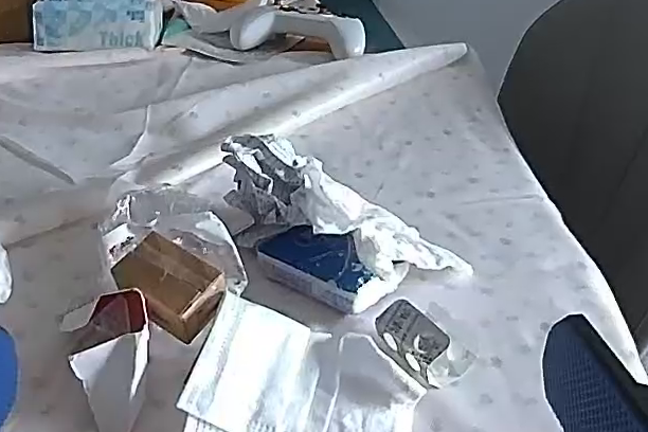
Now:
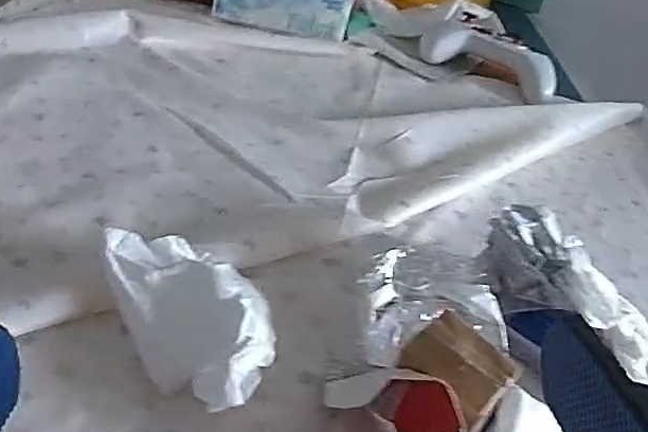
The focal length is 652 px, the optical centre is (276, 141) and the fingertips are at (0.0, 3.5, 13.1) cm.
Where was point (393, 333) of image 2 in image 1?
[113, 262]
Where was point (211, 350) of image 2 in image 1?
out of view
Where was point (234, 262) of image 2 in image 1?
[1, 233]
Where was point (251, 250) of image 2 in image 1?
[21, 224]
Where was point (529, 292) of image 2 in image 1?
[270, 216]
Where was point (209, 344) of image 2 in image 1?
out of view
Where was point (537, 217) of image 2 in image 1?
[261, 144]
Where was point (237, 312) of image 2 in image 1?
out of view
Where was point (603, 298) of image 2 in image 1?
[337, 205]
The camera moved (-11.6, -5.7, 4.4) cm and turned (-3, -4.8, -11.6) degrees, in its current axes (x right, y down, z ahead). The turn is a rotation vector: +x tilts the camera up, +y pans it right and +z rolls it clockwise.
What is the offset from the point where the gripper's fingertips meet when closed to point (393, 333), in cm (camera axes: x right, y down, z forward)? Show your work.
In image 1: (113, 262)
Lens distortion: small
Without the rotation = (113, 262) rotated by (3, 4.8, 11.6) degrees = (154, 197)
Shift in x = 154 − 393 = -239 px
Pixels from centre = 154 − 276 = -122 px
Depth = (focal length × move right − pixels from centre × move ahead) ÷ shift = (652 × (-11.6) − (-122) × 4.4) ÷ (-239) = (-7563.2 − (-536.8)) ÷ (-239) = -7026.4 ÷ (-239) = 29.4 cm
Right of the camera ≈ 5.5 cm
Down from the camera ≈ 9.0 cm
From the fingertips = (right, down, depth) − fingertips = (5.5, 9.0, 29.4) − (0.0, 3.5, 13.1) = (5.5, 5.5, 16.3) cm
Would the fingertips close on that exact spot? no
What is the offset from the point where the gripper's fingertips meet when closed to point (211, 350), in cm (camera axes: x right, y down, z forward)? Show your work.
In image 1: out of view, so can't triangulate
Estimated depth ≈ 26.0 cm
Right of the camera ≈ -2.7 cm
Down from the camera ≈ 8.7 cm
From the fingertips = (right, down, depth) − fingertips = (-2.7, 8.7, 26.0) − (0.0, 3.5, 13.1) = (-2.7, 5.2, 12.9) cm
Would the fingertips close on that exact spot? no
